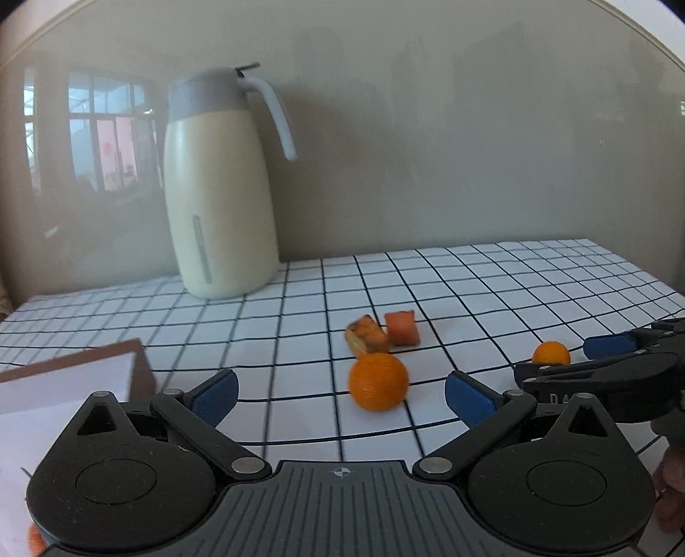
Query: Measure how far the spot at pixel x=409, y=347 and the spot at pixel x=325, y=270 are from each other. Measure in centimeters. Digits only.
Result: 19.5
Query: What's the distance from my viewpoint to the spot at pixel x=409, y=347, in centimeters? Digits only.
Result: 26.8
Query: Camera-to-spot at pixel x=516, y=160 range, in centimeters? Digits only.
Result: 44.1
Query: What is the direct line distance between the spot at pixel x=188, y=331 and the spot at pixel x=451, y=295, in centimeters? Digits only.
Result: 29.0
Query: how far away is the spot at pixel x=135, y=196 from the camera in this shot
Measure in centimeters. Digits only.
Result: 40.9
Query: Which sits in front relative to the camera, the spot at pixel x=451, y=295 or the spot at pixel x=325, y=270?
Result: spot at pixel x=451, y=295
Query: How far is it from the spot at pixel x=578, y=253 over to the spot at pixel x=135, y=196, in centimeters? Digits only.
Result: 73.0
